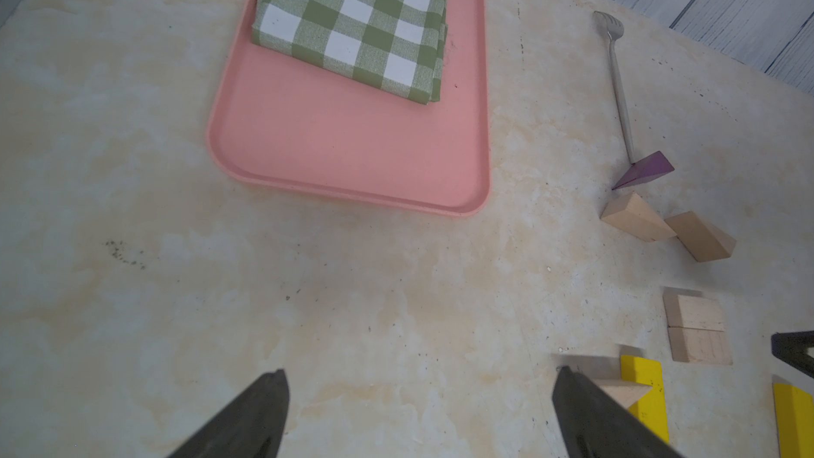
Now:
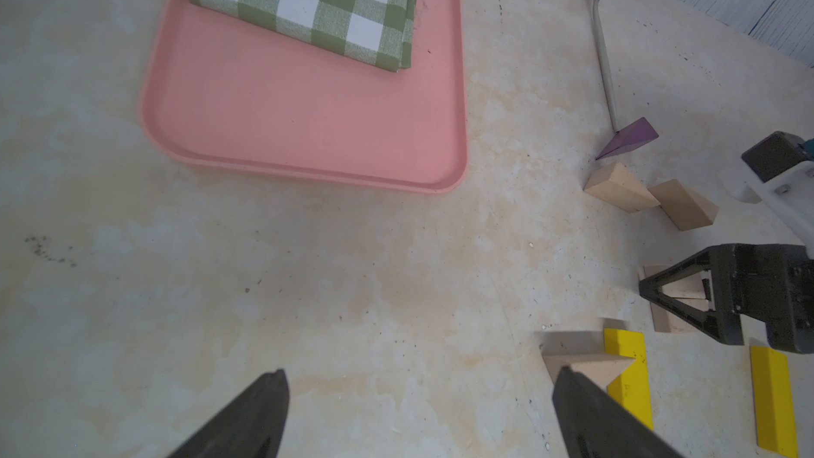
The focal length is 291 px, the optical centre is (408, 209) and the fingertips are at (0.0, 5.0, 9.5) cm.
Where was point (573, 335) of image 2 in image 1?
[590, 360]
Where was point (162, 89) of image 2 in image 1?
[225, 116]
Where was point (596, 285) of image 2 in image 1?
[612, 312]
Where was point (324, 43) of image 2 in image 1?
[364, 78]
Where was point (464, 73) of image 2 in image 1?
[488, 106]
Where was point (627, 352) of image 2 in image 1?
[643, 379]
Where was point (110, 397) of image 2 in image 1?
[166, 389]
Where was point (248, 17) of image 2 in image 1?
[299, 55]
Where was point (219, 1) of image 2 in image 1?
[276, 42]
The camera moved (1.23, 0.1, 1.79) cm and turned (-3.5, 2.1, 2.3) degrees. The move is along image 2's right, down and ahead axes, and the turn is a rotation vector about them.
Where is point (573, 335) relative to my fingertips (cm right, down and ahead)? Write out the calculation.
Same point in image 1: (590, 360)
Lens distortion: small
Corrected for the turn = (590, 360) rotated by (3.5, -2.1, -2.3) degrees = (576, 328)
Disparity in y = 328 - 335 = -7 px, too small to triangulate
Depth by eye ≈ 24.3 cm
Right of the camera ≈ 13.8 cm
Down from the camera ≈ 9.9 cm
From the fingertips = (right, down, depth) - fingertips = (13.8, 9.9, 24.3) - (0.0, 5.0, 9.5) = (13.8, 4.9, 14.8) cm
If I closed now, would that point be between the fingertips? no
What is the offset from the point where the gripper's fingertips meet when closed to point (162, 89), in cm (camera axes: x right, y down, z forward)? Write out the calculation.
Same point in image 1: (225, 116)
Lens distortion: small
Corrected for the turn = (225, 116) rotated by (3.5, -2.1, -2.3) degrees = (201, 101)
Disparity in x = 201 - 162 = 39 px
Pixels from centre = 201 - 408 = -207 px
Depth = (focal length · move right - pixels from centre · move ahead) / disparity = (291 · 1.23 - (-207) · 1.79) / 39 = (357.93 - (-370.53)) / 39 = 728.46 / 39 = 18.7 cm
Right of the camera ≈ -15.8 cm
Down from the camera ≈ -7.2 cm
From the fingertips = (right, down, depth) - fingertips = (-15.8, -7.2, 18.7) - (0.0, 5.0, 9.5) = (-15.8, -12.2, 9.2) cm
If I closed now, would that point be between the fingertips? no
